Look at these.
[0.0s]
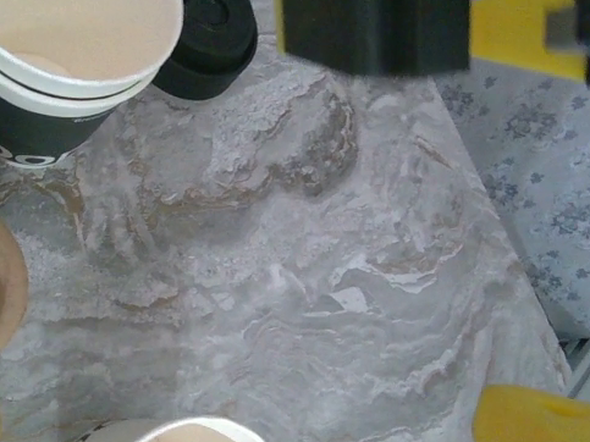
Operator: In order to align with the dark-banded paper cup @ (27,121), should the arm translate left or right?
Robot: left
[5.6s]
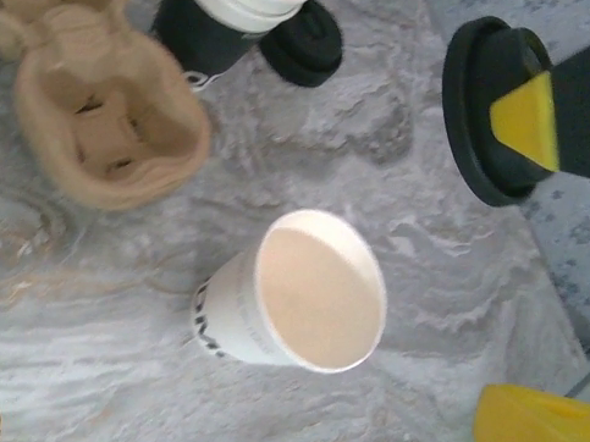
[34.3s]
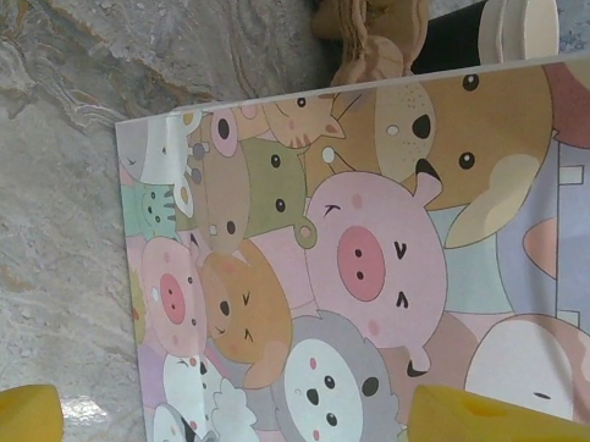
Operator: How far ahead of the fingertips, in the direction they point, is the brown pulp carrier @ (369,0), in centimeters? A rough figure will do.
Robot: 39
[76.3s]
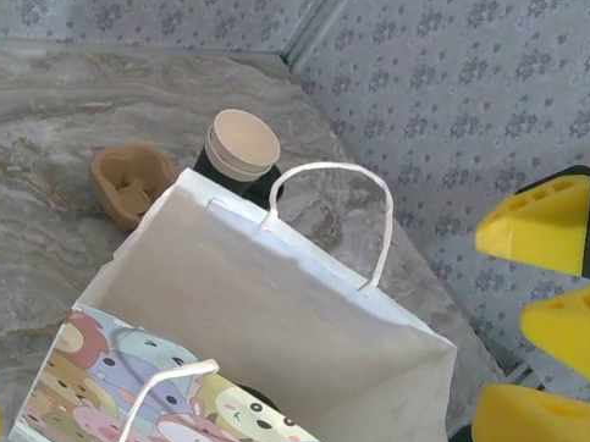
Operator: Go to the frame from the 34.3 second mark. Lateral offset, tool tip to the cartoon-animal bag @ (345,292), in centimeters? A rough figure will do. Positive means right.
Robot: 4
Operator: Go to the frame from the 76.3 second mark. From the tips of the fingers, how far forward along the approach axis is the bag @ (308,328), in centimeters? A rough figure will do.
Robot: 21
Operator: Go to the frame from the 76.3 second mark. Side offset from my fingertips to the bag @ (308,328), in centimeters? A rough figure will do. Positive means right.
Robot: 5
